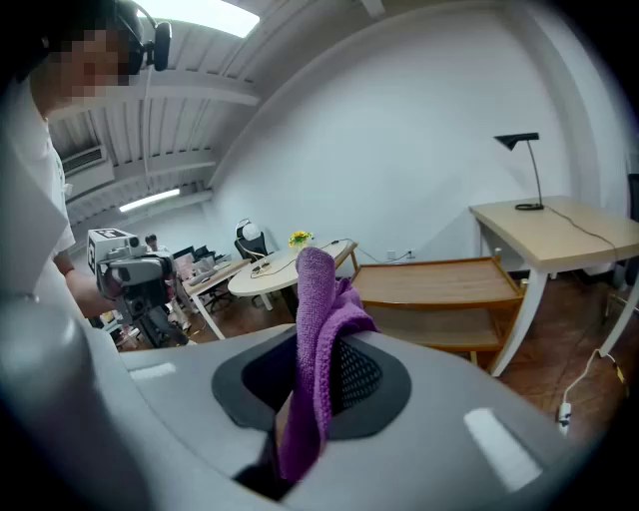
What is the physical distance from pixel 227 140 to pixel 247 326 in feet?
9.162

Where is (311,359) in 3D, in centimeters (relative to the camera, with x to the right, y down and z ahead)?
(-0.5, 6.7, 8.1)

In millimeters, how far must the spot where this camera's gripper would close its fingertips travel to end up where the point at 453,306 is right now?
448

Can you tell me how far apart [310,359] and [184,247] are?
14.494 feet

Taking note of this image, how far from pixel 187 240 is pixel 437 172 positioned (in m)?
4.704

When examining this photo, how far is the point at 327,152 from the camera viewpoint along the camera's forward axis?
4.222ft

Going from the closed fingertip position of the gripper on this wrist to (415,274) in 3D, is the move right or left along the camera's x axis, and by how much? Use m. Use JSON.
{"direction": "right", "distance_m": 0.383}

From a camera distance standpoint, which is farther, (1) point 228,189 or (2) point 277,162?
(1) point 228,189

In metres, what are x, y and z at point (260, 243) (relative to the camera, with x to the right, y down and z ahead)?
(-0.930, -0.131, 2.258)

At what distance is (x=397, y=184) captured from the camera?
108.2 centimetres

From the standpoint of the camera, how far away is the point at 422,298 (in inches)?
15.92

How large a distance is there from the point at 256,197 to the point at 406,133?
2096mm

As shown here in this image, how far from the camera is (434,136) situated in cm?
76.3

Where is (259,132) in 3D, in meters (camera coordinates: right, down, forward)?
(-0.802, -1.581, 1.609)

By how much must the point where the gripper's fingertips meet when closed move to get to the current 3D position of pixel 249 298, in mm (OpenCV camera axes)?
(-1164, 737, 2200)

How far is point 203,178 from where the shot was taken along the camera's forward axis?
9.659 ft

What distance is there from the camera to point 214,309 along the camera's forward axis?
2.231 meters

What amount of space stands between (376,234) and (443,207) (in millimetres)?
619

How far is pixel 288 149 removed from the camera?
1.503m

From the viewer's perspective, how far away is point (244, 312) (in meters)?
1.960

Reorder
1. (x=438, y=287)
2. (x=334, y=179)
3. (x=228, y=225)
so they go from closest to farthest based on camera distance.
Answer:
(x=438, y=287) → (x=334, y=179) → (x=228, y=225)

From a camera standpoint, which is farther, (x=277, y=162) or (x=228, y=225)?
(x=228, y=225)

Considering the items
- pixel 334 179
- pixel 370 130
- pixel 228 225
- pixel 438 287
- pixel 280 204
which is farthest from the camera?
pixel 228 225

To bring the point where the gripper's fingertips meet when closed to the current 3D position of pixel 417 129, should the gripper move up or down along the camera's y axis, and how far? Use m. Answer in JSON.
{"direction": "up", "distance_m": 0.952}

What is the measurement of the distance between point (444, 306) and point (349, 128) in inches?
56.33

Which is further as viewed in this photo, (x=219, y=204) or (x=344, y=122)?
(x=219, y=204)

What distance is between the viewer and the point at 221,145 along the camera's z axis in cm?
200.3
